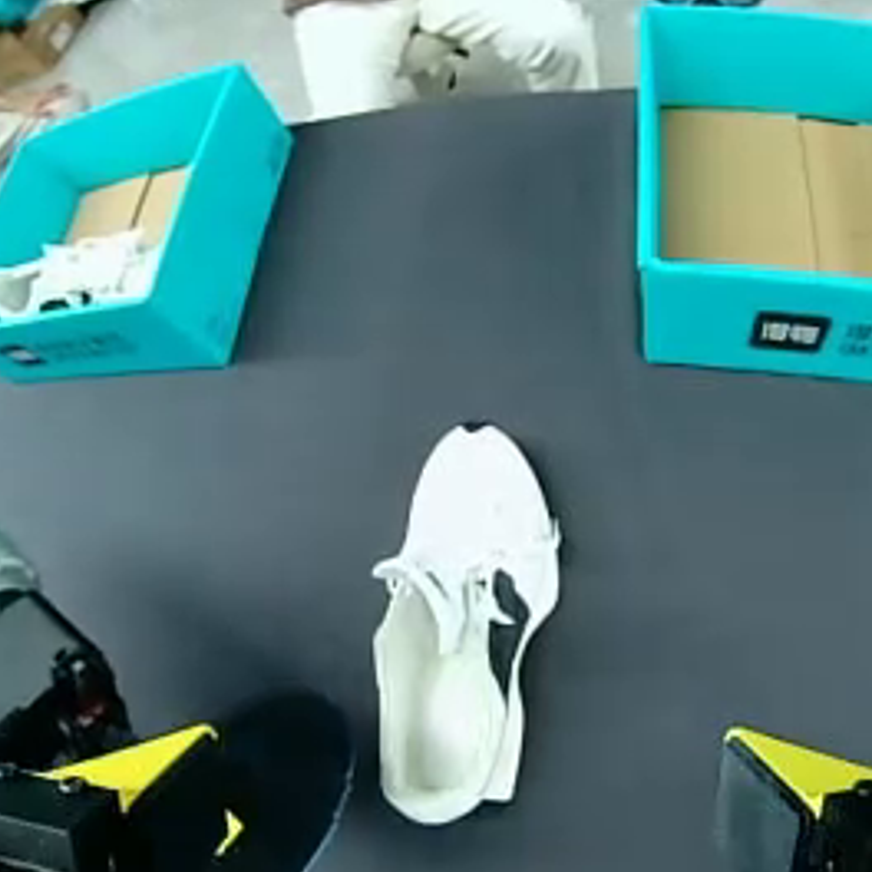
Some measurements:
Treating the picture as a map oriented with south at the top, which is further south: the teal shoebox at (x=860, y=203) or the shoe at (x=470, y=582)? the teal shoebox
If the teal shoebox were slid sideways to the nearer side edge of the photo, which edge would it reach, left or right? right
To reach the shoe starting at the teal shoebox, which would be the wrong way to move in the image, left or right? right
